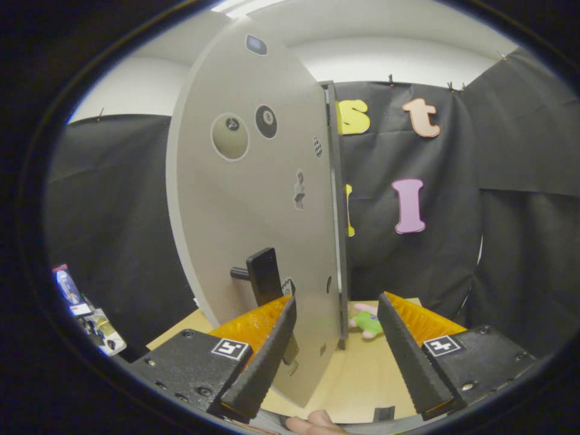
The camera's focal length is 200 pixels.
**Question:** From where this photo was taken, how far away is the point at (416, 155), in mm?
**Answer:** The point at (416, 155) sits about 804mm away.

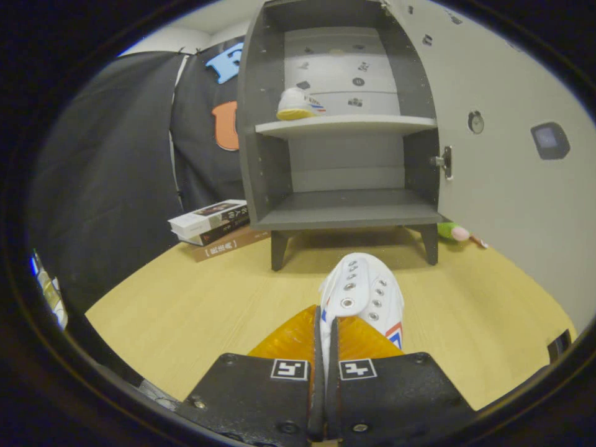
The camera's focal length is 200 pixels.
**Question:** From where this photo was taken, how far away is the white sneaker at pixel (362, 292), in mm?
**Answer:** The white sneaker at pixel (362, 292) sits about 137mm away.

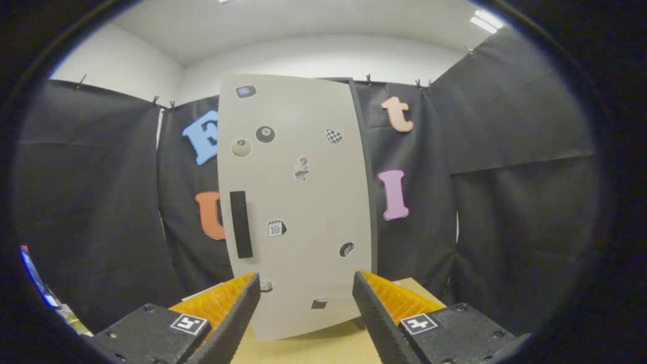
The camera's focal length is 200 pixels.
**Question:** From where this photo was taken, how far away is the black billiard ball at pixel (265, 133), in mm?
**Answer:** The black billiard ball at pixel (265, 133) sits about 393mm away.

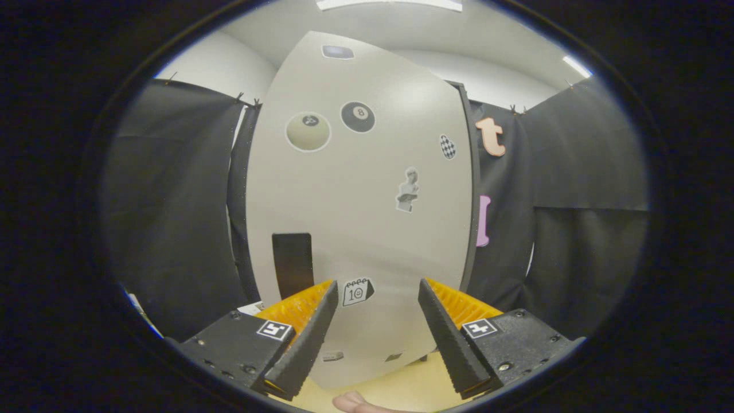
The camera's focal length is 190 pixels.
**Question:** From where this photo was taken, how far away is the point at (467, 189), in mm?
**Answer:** The point at (467, 189) sits about 323mm away.

